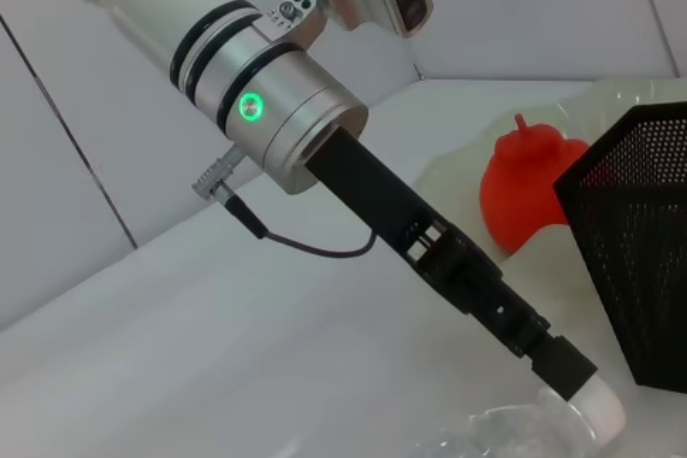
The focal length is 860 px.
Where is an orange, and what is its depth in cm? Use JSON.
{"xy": [531, 187], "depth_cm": 52.1}
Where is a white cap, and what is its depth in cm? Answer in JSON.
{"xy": [592, 404], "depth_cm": 35.1}
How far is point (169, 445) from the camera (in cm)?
53.5
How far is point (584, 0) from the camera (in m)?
0.74
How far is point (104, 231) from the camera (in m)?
0.93
